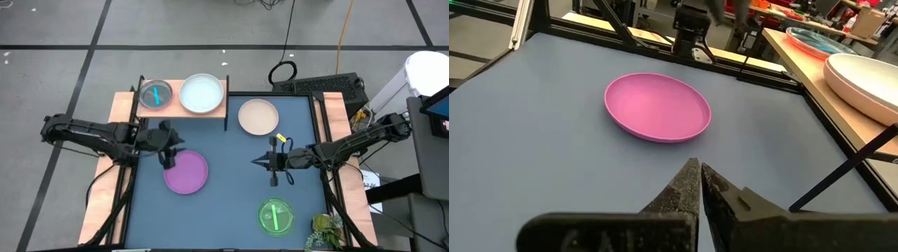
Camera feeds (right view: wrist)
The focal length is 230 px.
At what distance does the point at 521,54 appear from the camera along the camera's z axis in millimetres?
459

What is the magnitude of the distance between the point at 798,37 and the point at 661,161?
1.292 feet

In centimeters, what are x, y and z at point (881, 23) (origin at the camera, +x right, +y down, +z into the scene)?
(233.9, -118.4, 256.0)

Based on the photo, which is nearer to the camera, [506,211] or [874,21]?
[506,211]

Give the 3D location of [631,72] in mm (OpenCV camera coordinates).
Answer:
(-97, -122, 508)

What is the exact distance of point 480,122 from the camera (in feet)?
1.019

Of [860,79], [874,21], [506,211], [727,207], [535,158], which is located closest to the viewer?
[727,207]

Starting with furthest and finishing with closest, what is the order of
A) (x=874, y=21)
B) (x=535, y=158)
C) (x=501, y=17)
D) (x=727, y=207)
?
(x=874, y=21)
(x=501, y=17)
(x=535, y=158)
(x=727, y=207)

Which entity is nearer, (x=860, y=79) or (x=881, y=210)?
(x=860, y=79)

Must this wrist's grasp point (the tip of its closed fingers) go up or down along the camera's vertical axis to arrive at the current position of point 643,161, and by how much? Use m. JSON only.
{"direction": "down", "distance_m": 0.030}

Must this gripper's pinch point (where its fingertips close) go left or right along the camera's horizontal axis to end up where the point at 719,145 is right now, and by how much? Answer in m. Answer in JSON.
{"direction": "right", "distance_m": 0.068}

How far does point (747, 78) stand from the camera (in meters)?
0.628

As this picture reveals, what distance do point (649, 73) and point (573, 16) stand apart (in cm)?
37.8

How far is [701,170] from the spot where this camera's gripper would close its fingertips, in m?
0.016

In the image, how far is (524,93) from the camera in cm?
37.5

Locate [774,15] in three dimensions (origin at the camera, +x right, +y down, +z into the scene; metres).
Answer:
(1.087, -1.235, 2.469)

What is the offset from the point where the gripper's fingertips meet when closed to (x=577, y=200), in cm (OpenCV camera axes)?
(-12.4, 6.5, 15.4)

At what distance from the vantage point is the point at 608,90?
0.405m

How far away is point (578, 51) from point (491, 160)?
1.086 ft

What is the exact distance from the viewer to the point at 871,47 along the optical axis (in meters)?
2.771

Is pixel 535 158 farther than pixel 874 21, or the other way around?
pixel 874 21

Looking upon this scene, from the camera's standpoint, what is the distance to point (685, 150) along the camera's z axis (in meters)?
0.367

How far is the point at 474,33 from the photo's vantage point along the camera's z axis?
211.7 centimetres

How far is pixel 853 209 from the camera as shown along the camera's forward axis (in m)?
0.361

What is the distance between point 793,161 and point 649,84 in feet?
1.039

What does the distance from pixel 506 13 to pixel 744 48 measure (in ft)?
8.358

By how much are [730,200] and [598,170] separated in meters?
0.264
